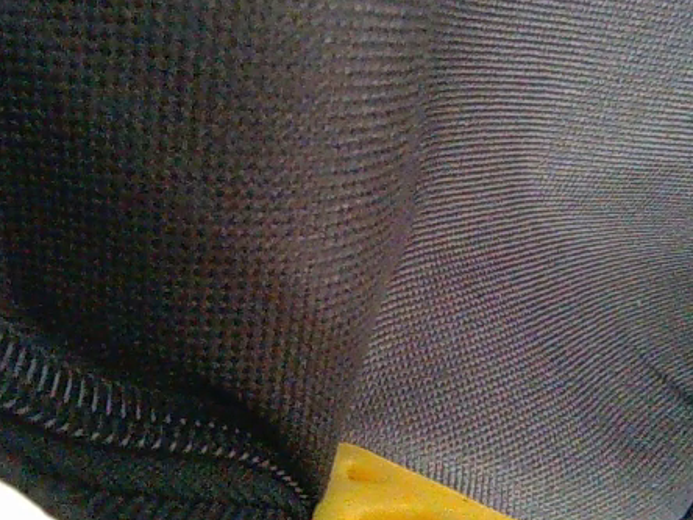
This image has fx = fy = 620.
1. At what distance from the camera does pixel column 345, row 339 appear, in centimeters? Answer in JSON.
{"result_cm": 8}
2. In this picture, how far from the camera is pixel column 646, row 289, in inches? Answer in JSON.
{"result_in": 6}
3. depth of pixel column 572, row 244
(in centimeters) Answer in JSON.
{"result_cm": 14}
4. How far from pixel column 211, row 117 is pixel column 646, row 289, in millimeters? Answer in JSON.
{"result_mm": 129}
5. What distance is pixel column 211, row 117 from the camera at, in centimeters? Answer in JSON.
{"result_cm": 6}
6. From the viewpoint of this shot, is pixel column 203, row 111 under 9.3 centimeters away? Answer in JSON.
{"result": true}
